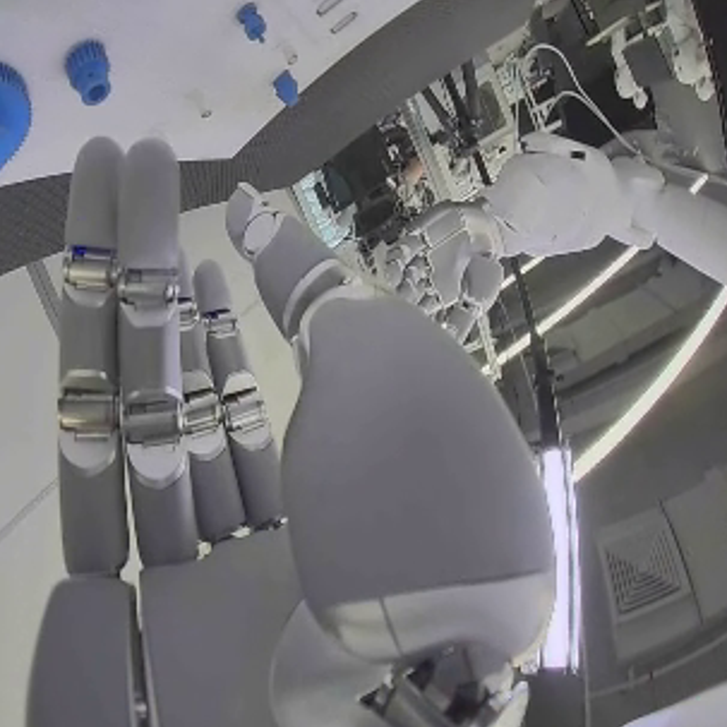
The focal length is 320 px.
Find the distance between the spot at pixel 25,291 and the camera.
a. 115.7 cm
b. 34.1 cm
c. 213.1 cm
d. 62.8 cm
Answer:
d.
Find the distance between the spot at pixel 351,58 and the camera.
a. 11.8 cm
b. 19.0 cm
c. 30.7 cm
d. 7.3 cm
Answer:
c.
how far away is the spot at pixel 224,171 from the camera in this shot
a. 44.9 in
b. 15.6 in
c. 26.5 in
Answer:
b.
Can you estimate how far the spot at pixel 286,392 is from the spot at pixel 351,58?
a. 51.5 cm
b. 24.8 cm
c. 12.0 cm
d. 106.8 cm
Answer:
d.
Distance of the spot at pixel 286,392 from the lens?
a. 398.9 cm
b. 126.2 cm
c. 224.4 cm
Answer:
b.
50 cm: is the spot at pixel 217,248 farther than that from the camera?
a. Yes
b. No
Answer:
a.
